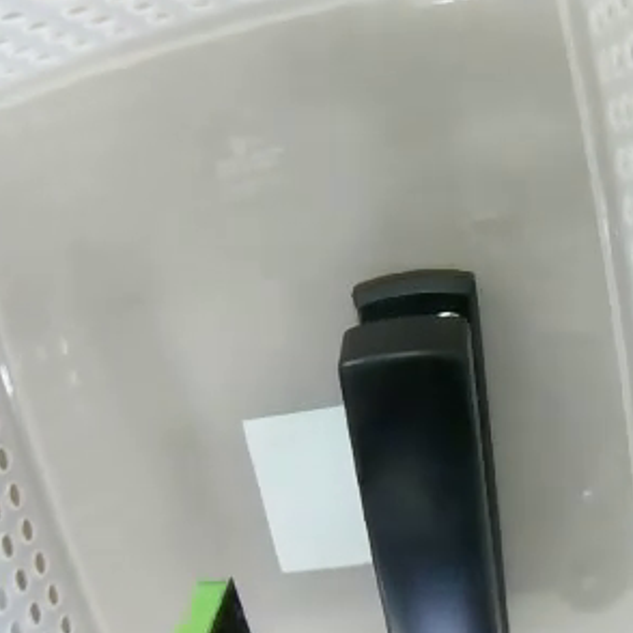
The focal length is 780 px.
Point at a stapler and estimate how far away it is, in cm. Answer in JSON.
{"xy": [425, 511], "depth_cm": 17.9}
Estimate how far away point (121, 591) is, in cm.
23.9
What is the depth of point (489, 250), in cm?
20.4
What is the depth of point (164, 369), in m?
0.218
